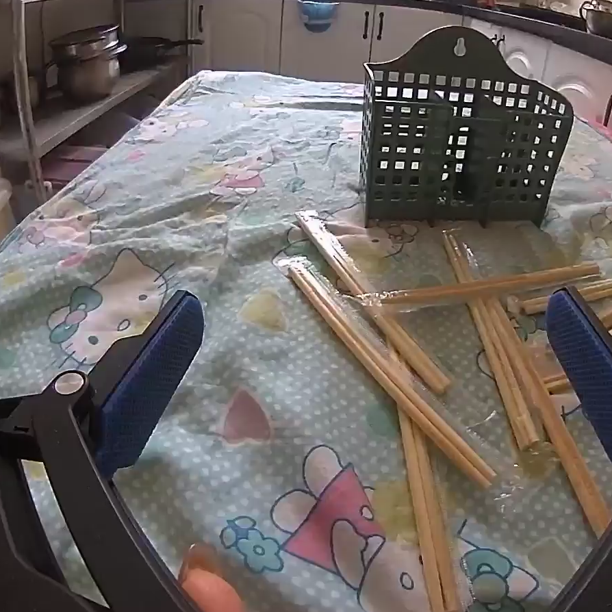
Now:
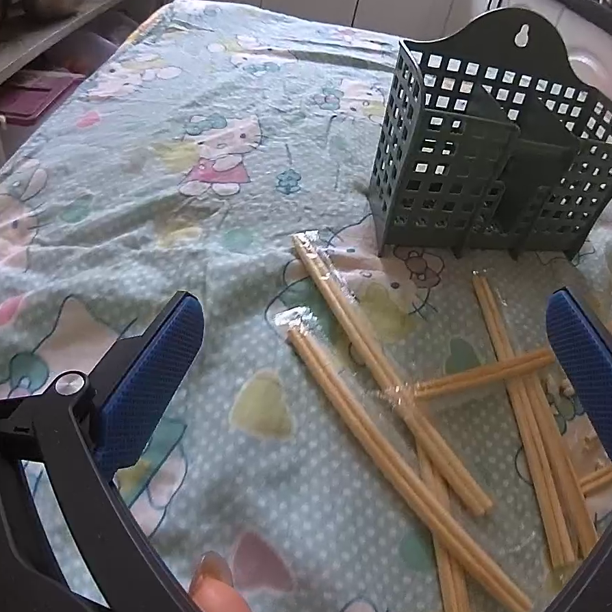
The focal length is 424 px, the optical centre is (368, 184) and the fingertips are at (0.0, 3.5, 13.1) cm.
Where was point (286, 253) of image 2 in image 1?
[290, 223]
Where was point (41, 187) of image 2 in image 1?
[100, 195]
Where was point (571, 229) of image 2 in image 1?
[531, 198]
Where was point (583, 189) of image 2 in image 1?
[530, 157]
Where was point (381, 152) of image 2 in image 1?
[362, 152]
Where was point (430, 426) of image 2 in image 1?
[396, 323]
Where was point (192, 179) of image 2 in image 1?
[220, 185]
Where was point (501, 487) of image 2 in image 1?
[463, 377]
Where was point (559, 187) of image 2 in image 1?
[507, 156]
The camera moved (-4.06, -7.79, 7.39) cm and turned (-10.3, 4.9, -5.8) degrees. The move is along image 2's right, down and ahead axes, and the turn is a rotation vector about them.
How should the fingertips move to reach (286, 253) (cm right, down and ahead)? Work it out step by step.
Same point in image 1: (290, 223)
Lens distortion: small
Without the rotation = (290, 223) rotated by (10.3, -4.9, 5.8) degrees = (252, 137)
Disparity in y = 137 − 253 = -116 px
Pixels from centre = 137 − 184 = -47 px
Depth = (focal length × move down − pixels from centre × move ahead) / disparity = (424 × (-7.79) − (-47) × 7.39) / (-116) = (-3302.96 − (-347.33)) / (-116) = -2955.63 / (-116) = 25.5 cm
Right of the camera = (x − centre x) × depth / focal length = (286 − 368) × 25.5 / 424 = -4.9 cm
Down from the camera = (y − centre y) × depth / focal length = (253 − 184) × 25.5 / 424 = 4.1 cm
Offset = (right, down, depth) − fingertips = (-4.9, 4.1, 25.5) − (0.0, 3.5, 13.1) = (-4.9, 0.6, 12.4) cm
Between the fingers? no
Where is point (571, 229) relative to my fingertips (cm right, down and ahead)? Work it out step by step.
Same point in image 1: (531, 198)
Lens distortion: significant, but it mostly cancels in the depth
Without the rotation = (531, 198) rotated by (10.3, -4.9, 5.8) degrees = (493, 136)
Disparity in y = 136 − 229 = -93 px
Pixels from centre = 136 − 184 = -48 px
Depth = (focal length × move down − pixels from centre × move ahead) / disparity = (424 × (-7.79) − (-48) × 7.39) / (-93) = (-3302.96 − (-354.72)) / (-93) = -2948.24 / (-93) = 31.7 cm
Right of the camera ≈ 16.7 cm
Down from the camera ≈ 3.7 cm
Offset = (right, down, depth) − fingertips = (16.7, 3.7, 31.7) − (0.0, 3.5, 13.1) = (16.7, 0.2, 18.6) cm
Between the fingers? no
